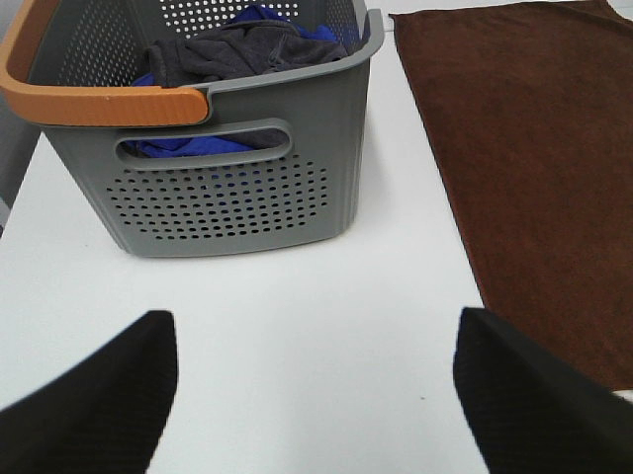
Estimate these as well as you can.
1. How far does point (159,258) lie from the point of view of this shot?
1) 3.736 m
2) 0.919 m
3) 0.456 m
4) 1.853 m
3)
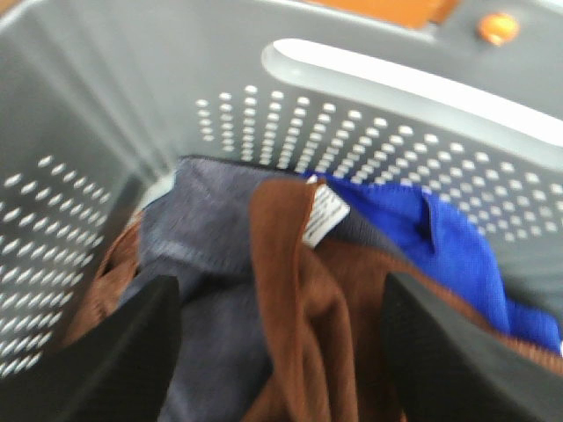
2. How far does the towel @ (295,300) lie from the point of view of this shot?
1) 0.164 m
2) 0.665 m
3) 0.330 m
1)
